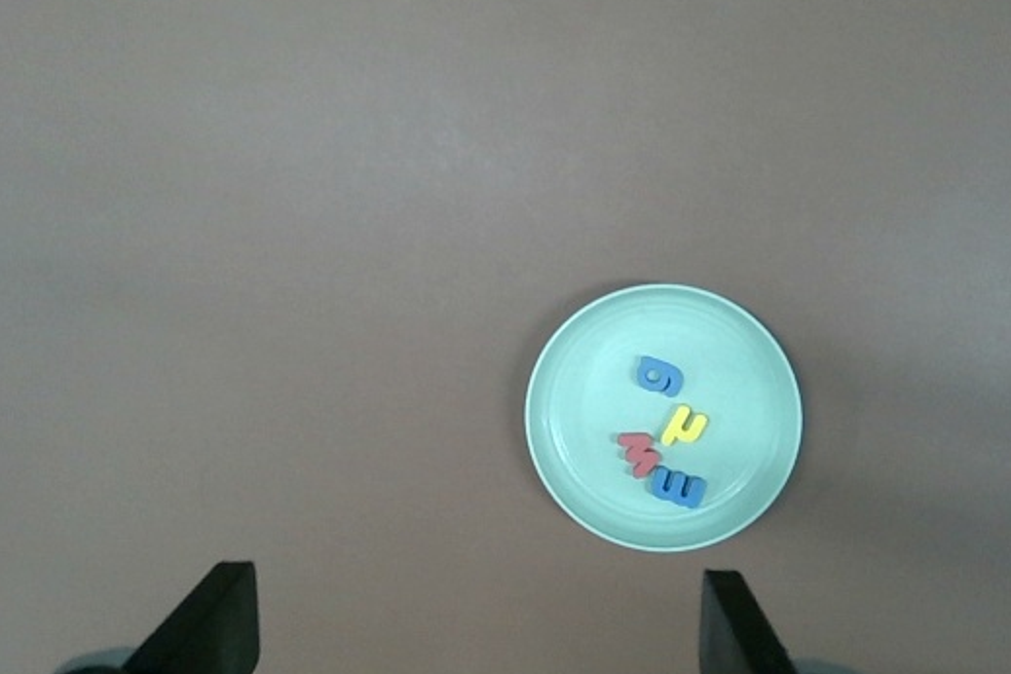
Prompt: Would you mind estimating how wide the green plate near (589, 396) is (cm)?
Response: 20.0

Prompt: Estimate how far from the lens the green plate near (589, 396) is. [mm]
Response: 578

